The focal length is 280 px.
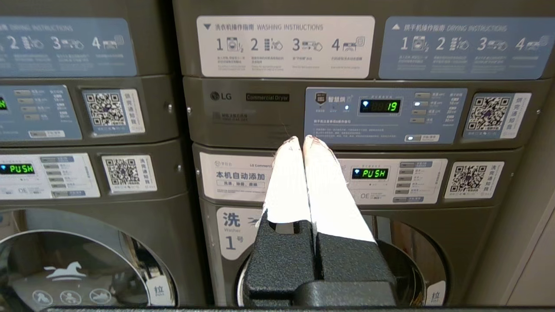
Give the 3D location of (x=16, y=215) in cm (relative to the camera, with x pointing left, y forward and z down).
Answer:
(57.9, 62.4, 13.3)

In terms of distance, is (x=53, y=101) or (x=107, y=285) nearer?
(x=53, y=101)

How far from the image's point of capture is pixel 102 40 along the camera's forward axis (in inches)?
18.88

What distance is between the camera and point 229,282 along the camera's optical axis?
27.77 inches

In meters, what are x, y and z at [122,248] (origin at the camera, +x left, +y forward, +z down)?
(0.372, 0.676, 0.222)

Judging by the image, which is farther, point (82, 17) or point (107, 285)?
point (107, 285)

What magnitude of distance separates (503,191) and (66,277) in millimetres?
1058

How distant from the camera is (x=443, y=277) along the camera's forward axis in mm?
705

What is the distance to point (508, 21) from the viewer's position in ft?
1.46

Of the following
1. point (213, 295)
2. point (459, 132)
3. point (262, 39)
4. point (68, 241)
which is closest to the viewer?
point (262, 39)

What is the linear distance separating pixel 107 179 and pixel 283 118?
394 millimetres

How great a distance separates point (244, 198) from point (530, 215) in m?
0.64

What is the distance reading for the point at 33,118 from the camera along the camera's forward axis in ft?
1.72

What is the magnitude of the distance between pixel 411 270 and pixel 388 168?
32.9 cm

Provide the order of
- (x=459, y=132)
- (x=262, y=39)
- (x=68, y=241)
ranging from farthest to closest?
1. (x=68, y=241)
2. (x=459, y=132)
3. (x=262, y=39)

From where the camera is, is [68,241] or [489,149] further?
[68,241]

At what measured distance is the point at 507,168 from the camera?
578mm

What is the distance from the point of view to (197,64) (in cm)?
48.8

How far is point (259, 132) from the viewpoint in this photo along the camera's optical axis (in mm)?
526

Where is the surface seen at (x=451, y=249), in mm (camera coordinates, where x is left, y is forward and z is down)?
(-414, 666, 224)

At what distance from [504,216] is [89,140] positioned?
94.0 cm

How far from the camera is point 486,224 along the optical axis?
2.110 ft

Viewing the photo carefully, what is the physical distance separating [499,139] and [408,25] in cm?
30.0
